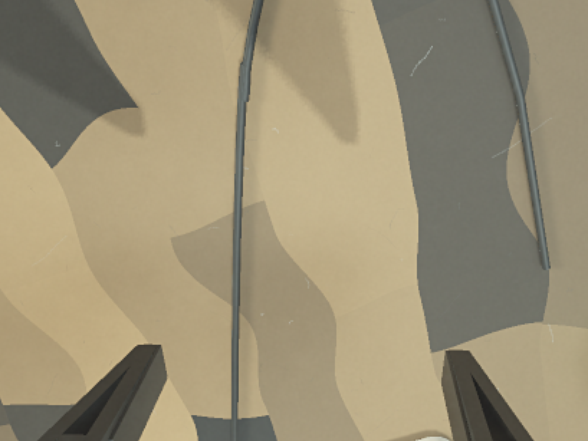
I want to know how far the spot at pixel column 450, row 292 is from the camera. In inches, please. The spot at pixel column 450, row 292 sits about 7.6 inches away.
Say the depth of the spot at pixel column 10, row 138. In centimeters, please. It's about 18.7 centimeters away.
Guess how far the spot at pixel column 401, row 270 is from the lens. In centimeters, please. It's about 19.2 centimeters away.
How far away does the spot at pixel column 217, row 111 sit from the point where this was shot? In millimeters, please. The spot at pixel column 217, row 111 sits about 172 millimeters away.
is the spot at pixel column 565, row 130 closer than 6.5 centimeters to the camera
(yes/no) no
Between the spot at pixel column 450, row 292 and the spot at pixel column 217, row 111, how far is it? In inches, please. About 4.5 inches apart.
